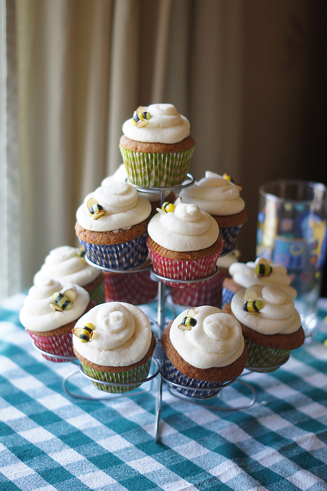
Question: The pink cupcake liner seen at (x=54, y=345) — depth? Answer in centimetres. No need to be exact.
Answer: 62 cm.

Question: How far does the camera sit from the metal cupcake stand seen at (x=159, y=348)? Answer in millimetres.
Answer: 621 mm.

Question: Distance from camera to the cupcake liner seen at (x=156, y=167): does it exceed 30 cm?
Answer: Yes.

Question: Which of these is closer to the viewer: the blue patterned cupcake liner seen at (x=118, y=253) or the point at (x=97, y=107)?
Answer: The blue patterned cupcake liner seen at (x=118, y=253).

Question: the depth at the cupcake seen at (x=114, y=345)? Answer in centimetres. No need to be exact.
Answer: 56 cm.

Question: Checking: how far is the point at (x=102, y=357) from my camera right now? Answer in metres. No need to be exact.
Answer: 0.56 m.

